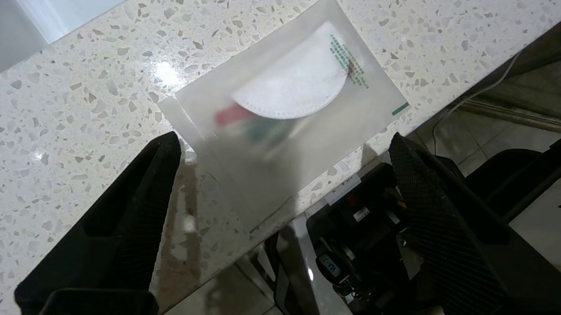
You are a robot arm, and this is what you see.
The length of the white plastic-wrapped packet is what?
Answer: 98 mm or so.
Is the breadth of the white plastic-wrapped packet smaller than 100 mm? True or false?
Answer: true
Find the depth of the white plastic-wrapped packet.
Answer: 149 mm.
